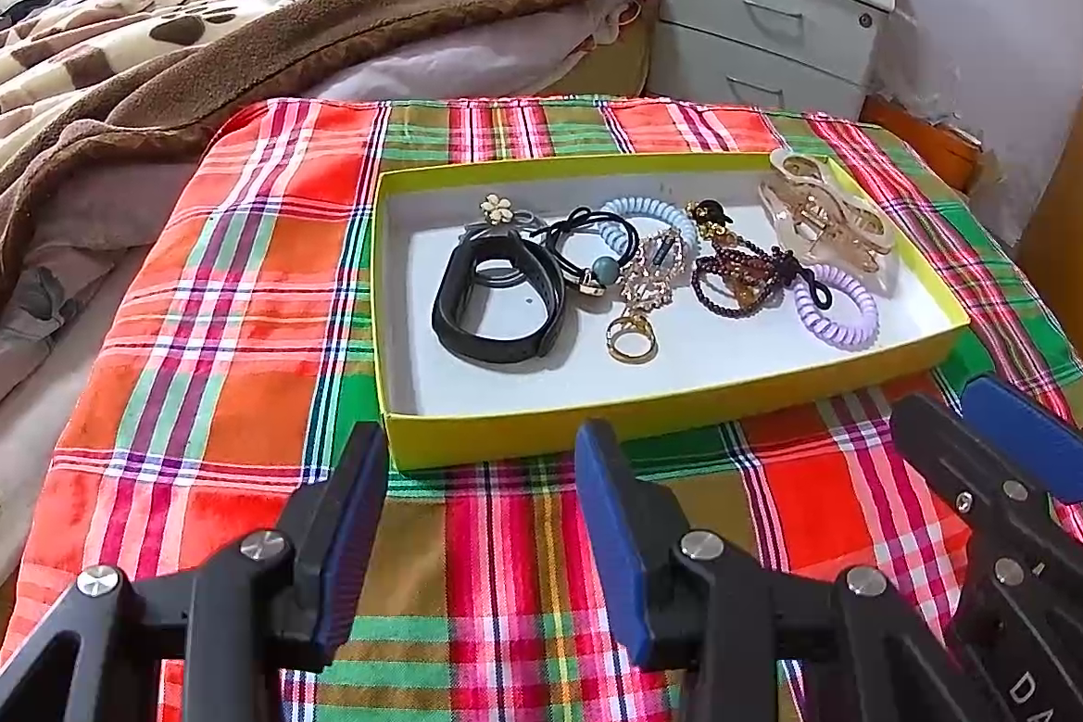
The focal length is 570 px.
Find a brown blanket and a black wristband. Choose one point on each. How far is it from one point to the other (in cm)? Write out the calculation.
Brown blanket: pixel (160, 76), depth ≈ 44.7 cm
Black wristband: pixel (495, 247), depth ≈ 26.5 cm
Gap in the image plane ≈ 35.4 cm
Depth gap = 44.7 - 26.5 = 18.2 cm
Distance = sqrt(gap in the image plane^2 + depth gap^2) = sqrt(35.4^2 + 18.2^2) = 39.8 cm
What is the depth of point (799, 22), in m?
0.739
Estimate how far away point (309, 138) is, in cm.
36.2
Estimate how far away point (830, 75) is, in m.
0.757
